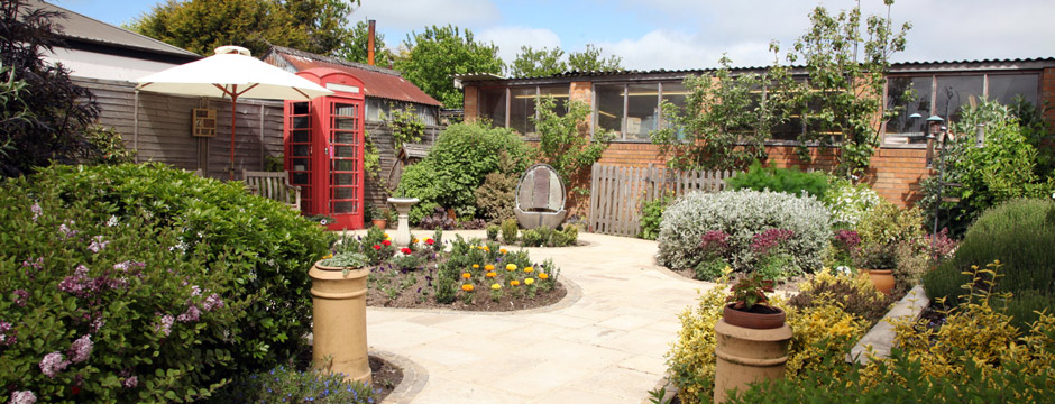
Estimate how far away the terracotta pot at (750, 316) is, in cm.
287.1
